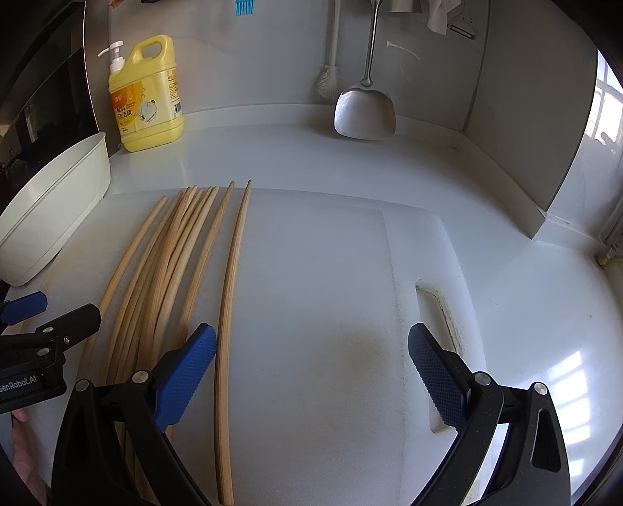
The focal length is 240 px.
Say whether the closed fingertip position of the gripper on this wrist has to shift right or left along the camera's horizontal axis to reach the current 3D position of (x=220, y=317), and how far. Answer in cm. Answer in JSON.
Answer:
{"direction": "left", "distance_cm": 5.2}

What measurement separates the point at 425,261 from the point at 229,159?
0.254 metres

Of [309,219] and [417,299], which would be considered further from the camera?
[309,219]

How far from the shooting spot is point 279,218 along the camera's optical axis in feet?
0.598

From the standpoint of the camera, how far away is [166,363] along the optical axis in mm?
73

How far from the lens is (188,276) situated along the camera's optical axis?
140 mm

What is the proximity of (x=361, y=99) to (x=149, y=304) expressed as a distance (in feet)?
1.167

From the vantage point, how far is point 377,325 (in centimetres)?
12.9

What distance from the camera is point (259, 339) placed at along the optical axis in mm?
120

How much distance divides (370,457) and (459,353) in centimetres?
8.0

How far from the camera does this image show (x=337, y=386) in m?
0.107

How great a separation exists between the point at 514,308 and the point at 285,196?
0.743 feet

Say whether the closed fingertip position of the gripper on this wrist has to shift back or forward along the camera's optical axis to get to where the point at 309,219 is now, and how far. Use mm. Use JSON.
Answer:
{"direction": "forward", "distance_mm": 54}

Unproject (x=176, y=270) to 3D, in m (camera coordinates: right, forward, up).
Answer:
(-0.087, 0.135, -0.003)

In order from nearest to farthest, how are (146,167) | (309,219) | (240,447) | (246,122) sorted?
1. (240,447)
2. (309,219)
3. (146,167)
4. (246,122)

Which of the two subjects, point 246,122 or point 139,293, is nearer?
point 139,293

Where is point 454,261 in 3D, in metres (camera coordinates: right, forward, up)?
(0.111, 0.165, 0.003)

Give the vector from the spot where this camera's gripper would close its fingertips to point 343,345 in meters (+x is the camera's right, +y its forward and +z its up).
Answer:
(0.015, -0.008, -0.006)

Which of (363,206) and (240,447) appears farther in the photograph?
(363,206)

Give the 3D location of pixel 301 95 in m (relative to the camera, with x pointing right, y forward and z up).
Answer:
(-0.020, 0.347, 0.303)

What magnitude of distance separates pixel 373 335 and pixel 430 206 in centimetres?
17.1

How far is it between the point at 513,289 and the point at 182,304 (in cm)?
26.6

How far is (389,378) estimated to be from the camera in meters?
0.109

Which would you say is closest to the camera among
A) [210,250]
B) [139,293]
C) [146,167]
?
[139,293]

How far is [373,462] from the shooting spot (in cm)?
8.1

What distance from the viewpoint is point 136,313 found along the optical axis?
0.374ft

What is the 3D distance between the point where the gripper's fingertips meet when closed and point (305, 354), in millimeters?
16
